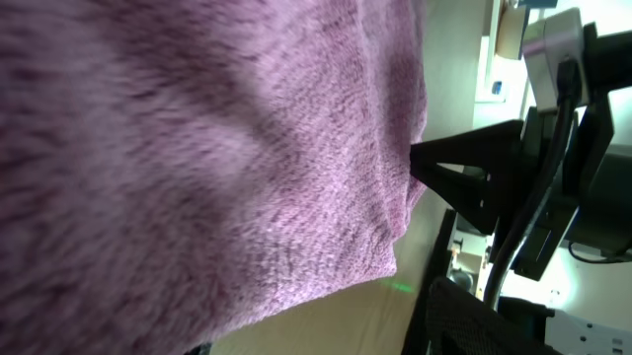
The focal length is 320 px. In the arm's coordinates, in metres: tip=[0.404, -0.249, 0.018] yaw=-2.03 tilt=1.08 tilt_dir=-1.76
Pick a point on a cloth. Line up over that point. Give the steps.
Cloth: at (213, 118)
Spot straight below the gripper: (237, 265)
Error right in the image ≈ -0.010 m
Error up in the image ≈ 0.050 m
Image right, in the arm's axes = (cos(yaw), sin(yaw)) = (cos(-2.03), sin(-2.03)) = (-0.443, -0.896)
Image up, in the arm's axes = (-sin(yaw), cos(yaw)) = (0.896, -0.443)
Move = error right * image right + error up * image up = -0.010 * (-0.443, -0.896) + 0.050 * (0.896, -0.443) = (0.049, -0.013) m
Goal = tip + move = (0.404, -0.249) + (0.049, -0.013) = (0.453, -0.262) m
Length of the move = sqrt(0.049^2 + (-0.013)^2) = 0.051 m
Lined up before moving (within 0.02 m)? 0.051 >= 0.02, so no
